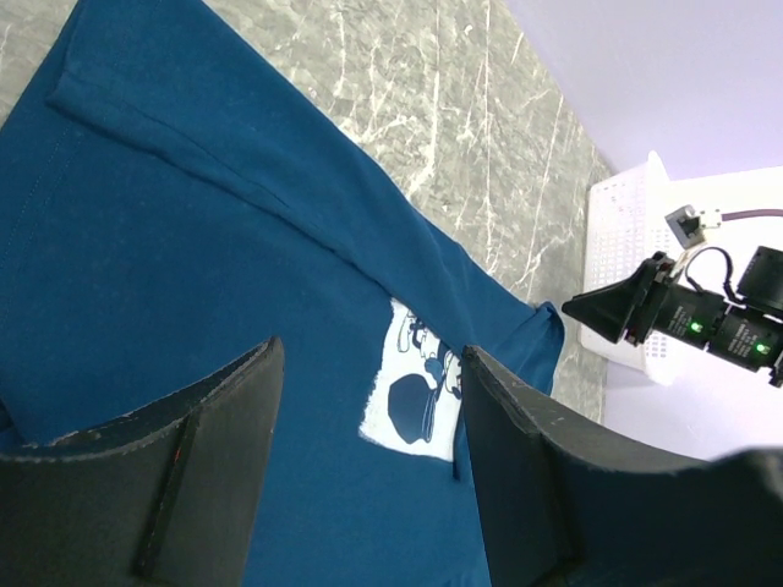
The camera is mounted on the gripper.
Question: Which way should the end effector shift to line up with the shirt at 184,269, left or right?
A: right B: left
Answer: B

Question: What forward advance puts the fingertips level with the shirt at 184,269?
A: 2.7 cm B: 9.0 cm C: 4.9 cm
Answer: B

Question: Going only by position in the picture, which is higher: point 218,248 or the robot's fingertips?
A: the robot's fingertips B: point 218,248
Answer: B

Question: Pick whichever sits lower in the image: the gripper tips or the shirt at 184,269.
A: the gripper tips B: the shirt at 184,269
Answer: A

